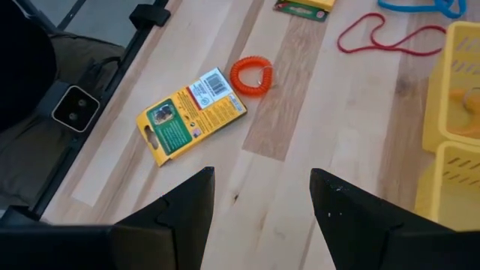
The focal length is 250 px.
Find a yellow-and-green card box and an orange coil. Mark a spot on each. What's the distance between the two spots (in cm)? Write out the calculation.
Yellow-and-green card box: at (182, 119), depth ~ 27.0 cm
Orange coil: at (252, 61), depth ~ 29.1 cm
Offset in the image plane ~ 10.6 cm
Depth offset = 29.1 - 27.0 = 2.1 cm
Straight-line distance = sqrt(offset in the image plane**2 + depth offset**2) = sqrt(10.6**2 + 2.1**2) = 10.8 cm
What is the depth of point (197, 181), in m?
0.088
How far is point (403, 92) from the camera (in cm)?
25.4
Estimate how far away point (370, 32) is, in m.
0.287
